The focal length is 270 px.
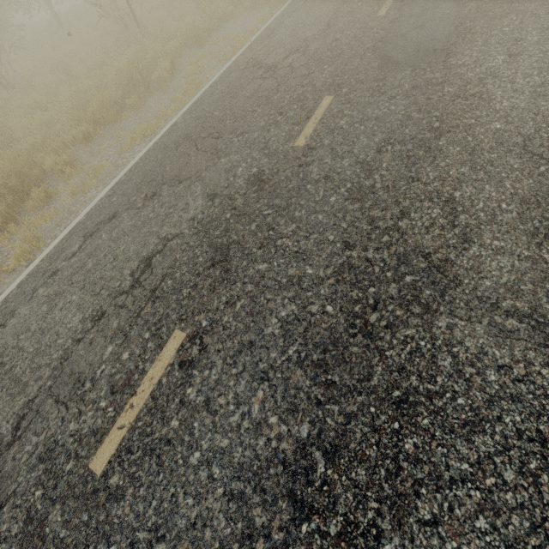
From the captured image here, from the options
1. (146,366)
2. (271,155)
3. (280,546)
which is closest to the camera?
(280,546)

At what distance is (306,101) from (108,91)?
6591mm

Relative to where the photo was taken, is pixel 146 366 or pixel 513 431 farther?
pixel 146 366

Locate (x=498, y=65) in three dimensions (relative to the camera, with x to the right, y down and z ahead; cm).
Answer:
(374, -348, 457)

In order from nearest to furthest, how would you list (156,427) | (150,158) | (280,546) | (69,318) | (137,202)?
(280,546), (156,427), (69,318), (137,202), (150,158)

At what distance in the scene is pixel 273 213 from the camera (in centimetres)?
391

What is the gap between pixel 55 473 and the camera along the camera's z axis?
8.91 feet

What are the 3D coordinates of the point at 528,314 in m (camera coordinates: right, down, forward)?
(2.37, 0.37, 2.56)

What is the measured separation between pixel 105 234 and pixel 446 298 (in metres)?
5.10

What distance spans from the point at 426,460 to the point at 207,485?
1828 mm

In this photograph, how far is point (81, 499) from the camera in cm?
253

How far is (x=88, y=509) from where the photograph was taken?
2.47 metres

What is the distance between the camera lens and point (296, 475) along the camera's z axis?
2.27 meters

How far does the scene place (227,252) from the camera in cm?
371

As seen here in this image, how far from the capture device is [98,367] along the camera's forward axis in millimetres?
3254

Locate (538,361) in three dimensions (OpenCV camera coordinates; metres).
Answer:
(2.27, 0.75, 2.36)

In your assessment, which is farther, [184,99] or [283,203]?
[184,99]

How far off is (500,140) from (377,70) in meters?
2.83

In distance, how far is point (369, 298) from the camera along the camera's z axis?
2.94 meters

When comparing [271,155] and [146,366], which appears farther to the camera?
[271,155]

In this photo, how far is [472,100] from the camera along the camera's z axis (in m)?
4.25

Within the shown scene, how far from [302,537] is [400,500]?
79 centimetres

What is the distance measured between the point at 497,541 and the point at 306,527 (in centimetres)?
130
